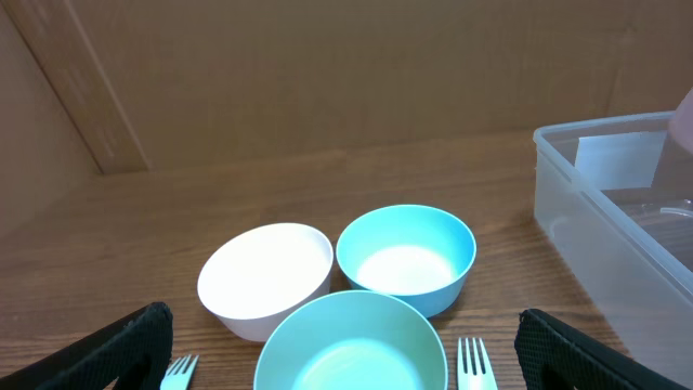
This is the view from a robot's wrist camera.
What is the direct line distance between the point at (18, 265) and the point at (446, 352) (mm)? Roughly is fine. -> 535
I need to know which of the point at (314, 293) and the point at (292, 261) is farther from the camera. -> point at (292, 261)
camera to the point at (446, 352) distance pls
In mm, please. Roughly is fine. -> 264
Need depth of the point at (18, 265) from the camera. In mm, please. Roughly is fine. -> 451
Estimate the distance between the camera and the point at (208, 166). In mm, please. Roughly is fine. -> 637
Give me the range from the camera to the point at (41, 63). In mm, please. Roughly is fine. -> 559
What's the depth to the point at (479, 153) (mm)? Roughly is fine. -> 534
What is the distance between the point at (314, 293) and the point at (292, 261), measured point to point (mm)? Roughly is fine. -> 92
